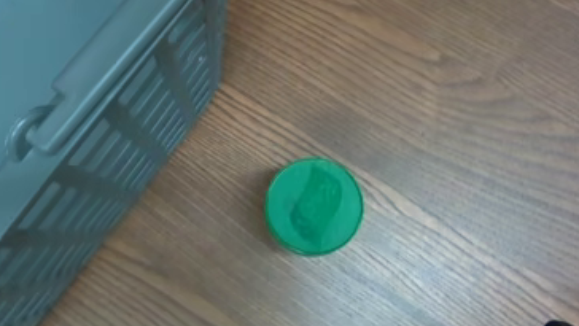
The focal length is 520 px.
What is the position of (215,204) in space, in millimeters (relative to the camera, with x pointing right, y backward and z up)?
(-63, -432, -35)

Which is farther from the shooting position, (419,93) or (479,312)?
(419,93)

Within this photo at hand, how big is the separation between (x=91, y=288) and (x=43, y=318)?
1.80 inches

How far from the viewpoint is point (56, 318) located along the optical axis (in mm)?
407

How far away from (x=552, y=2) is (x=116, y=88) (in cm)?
42.1

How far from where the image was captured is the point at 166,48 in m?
0.239

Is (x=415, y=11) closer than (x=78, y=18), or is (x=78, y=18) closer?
(x=78, y=18)

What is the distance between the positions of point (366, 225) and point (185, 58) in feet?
0.737

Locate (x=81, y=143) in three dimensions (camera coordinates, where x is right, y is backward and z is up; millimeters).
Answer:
(-86, -204, 8)

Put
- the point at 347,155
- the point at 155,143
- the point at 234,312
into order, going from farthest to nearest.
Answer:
1. the point at 347,155
2. the point at 234,312
3. the point at 155,143

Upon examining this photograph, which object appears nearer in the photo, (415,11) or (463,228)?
(463,228)

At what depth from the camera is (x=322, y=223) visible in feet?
1.150

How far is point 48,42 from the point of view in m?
0.419

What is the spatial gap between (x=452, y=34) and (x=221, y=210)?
250mm

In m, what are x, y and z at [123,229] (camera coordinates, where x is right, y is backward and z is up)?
(-0.141, -0.424, -0.057)

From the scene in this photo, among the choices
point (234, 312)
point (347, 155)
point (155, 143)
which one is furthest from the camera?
point (347, 155)

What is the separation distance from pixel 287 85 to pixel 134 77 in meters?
0.242

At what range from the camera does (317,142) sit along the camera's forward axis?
0.445 m

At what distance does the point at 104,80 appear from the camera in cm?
18.2

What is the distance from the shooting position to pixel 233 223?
430 millimetres

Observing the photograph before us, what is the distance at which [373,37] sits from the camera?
46.5 centimetres

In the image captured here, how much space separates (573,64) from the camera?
46.7 centimetres

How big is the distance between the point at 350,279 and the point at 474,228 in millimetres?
108
